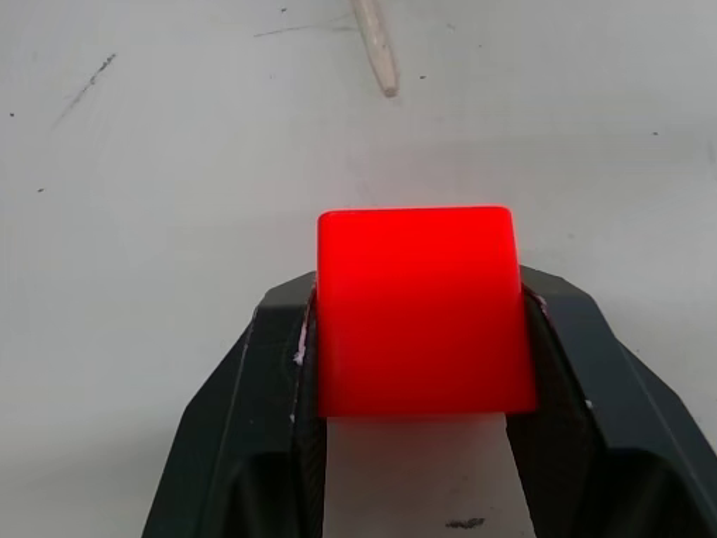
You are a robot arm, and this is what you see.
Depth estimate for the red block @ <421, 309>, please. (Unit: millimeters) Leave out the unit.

78

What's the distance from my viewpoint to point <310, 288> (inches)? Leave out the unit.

3.3

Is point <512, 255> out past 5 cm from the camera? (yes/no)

yes

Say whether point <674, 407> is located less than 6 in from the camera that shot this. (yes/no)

yes

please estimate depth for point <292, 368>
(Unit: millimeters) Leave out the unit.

67

